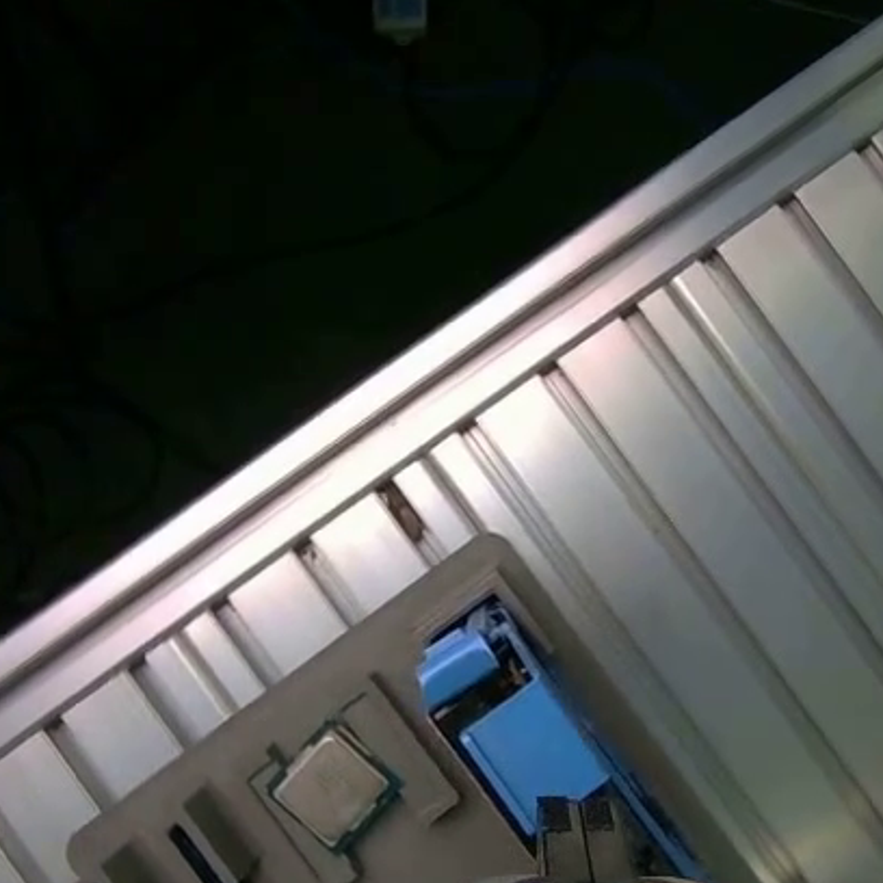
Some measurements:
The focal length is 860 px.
### check: width of the processor chip < 5.2 cm?
(A) Yes
(B) No
A

### The processor chip — depth?
(A) 31 cm
(B) 20 cm
(C) 13 cm
A

